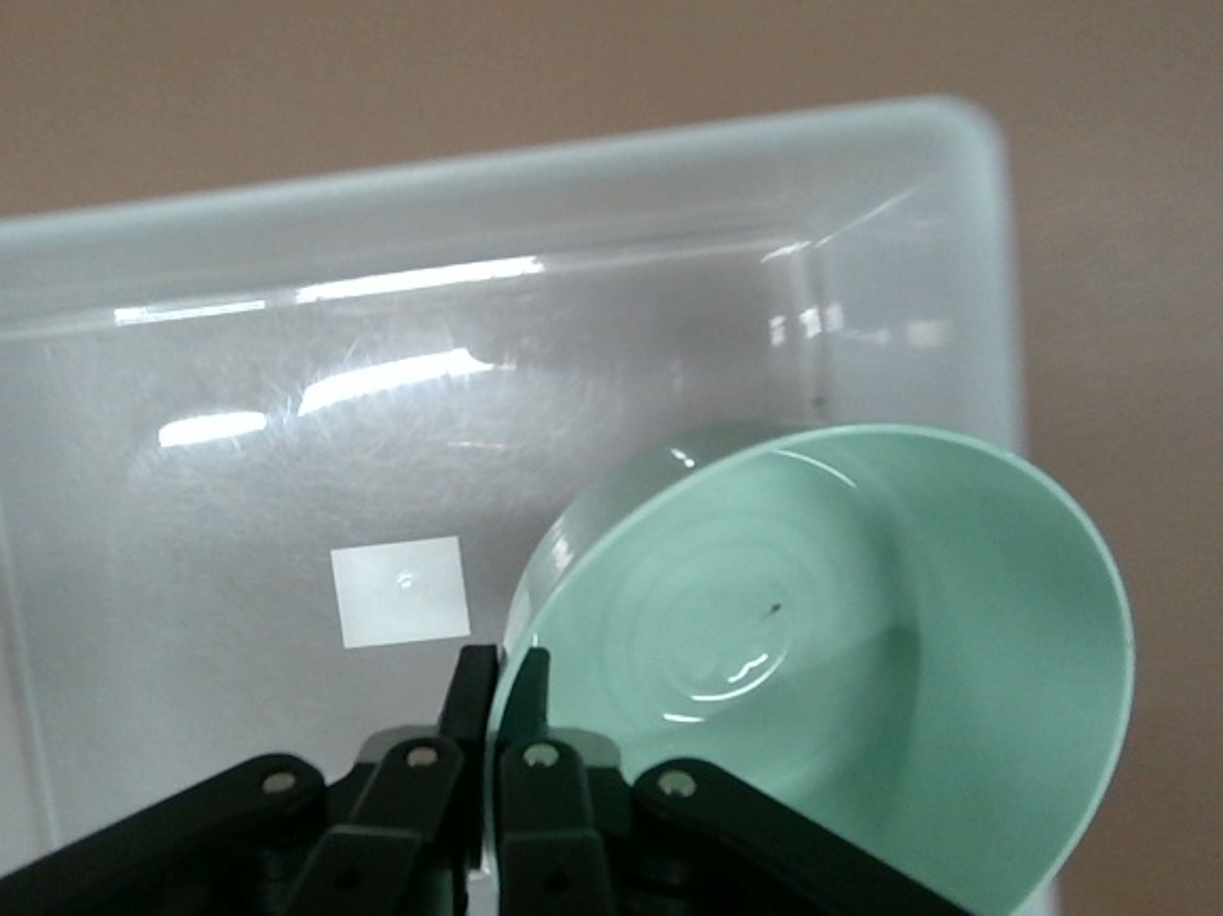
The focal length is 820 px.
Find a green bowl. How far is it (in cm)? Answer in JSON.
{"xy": [868, 618], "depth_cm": 19.2}
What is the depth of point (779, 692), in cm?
19.6
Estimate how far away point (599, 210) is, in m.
0.238
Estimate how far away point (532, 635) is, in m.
0.134
